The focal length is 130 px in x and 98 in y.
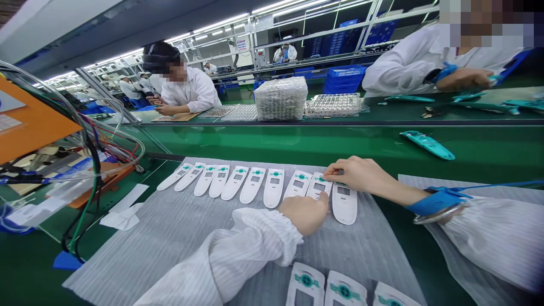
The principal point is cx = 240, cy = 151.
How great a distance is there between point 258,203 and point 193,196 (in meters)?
0.18

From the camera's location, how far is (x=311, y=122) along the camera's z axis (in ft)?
2.04

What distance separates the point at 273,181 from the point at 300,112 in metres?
0.45

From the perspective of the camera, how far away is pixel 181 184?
1.329ft

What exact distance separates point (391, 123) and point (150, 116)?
6.285ft

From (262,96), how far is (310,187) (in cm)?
51.1

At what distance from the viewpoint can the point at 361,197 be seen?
28.4 centimetres

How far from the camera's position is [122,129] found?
1269 millimetres

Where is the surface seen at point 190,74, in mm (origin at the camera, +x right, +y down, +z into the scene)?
(-347, -708, 913)

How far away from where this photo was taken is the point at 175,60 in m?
0.88

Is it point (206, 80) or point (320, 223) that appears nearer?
point (320, 223)

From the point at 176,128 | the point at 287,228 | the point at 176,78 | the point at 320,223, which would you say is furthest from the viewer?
the point at 176,128

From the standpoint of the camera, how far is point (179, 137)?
1169 mm

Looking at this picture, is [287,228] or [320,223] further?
[320,223]

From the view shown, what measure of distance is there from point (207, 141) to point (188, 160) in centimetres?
98.6

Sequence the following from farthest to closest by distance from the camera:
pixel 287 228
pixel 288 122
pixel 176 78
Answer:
1. pixel 176 78
2. pixel 288 122
3. pixel 287 228

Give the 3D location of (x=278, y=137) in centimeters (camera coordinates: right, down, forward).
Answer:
(21.5, -10.2, 75.2)

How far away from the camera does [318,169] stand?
0.35 meters

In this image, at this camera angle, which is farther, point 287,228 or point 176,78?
point 176,78

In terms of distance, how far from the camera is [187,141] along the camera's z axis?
1262 mm

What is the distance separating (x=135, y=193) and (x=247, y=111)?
0.74 metres

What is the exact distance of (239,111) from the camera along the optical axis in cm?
83.7

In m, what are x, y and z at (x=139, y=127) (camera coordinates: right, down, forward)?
(-0.830, -0.265, 1.083)
